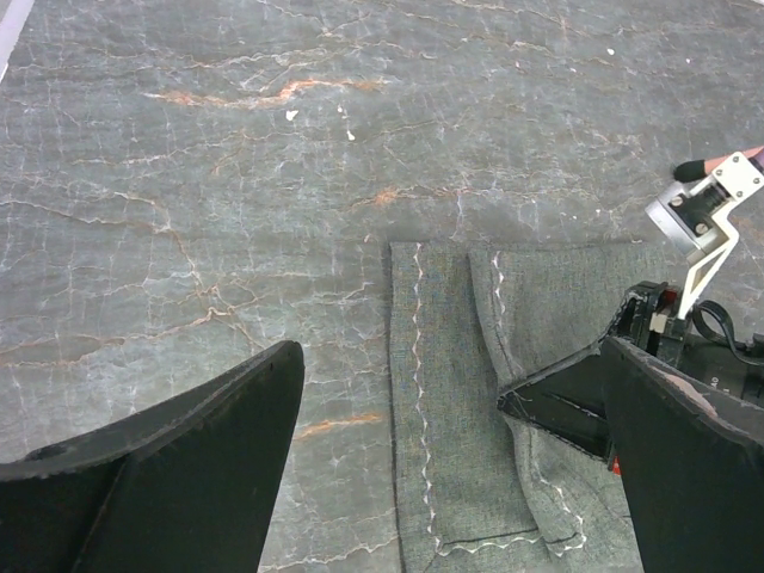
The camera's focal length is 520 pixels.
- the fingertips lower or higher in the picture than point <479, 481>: Higher.
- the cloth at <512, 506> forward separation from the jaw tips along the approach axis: 3.5cm.
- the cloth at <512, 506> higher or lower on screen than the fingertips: Lower.
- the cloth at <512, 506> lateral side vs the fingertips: Right.
